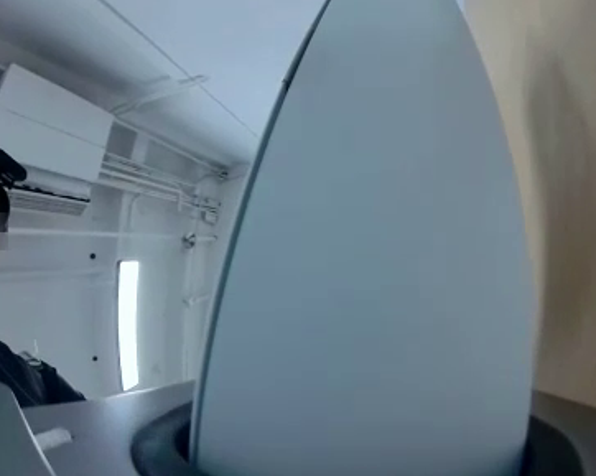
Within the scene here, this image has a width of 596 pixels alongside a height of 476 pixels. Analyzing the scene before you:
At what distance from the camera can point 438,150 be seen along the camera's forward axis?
0.241ft

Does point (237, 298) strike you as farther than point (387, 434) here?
Yes

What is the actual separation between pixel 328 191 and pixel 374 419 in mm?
67

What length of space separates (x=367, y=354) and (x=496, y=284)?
0.04 m

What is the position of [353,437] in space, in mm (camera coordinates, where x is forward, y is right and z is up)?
(52, 12, -52)

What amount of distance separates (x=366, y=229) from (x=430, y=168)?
1.21 inches

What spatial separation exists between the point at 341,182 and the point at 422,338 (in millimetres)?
52

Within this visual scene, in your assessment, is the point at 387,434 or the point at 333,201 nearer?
the point at 387,434

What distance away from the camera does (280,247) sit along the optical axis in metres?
0.07

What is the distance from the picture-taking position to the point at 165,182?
3641 mm

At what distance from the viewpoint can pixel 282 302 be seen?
69mm

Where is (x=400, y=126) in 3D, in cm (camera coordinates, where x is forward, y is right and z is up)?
(8.0, 3.5, 4.1)

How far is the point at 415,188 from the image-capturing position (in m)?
0.07

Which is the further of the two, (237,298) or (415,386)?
(237,298)

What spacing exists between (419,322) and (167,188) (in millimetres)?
4213

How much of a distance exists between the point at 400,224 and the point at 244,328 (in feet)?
0.18

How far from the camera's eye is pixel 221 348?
2.74 inches

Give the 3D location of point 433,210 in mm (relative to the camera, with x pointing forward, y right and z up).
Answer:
(67, 40, 9)

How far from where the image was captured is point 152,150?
3.34 metres

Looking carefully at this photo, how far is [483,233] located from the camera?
0.06m

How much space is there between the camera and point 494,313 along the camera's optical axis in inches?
2.09
